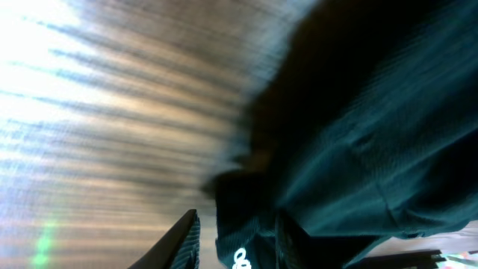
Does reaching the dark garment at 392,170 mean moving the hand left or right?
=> right
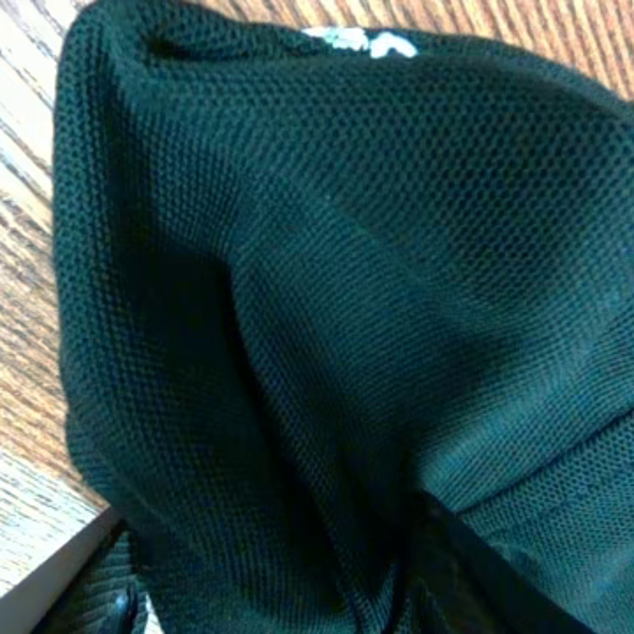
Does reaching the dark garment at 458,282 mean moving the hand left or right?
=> right
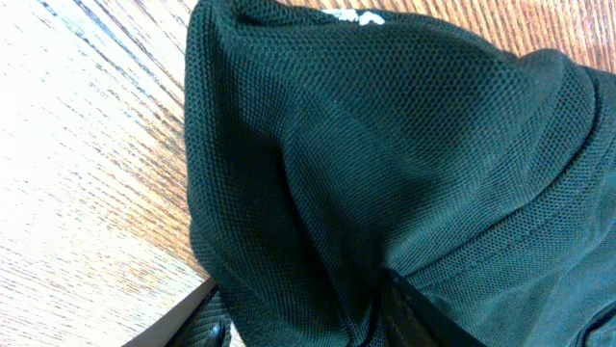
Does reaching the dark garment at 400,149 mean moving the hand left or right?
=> right
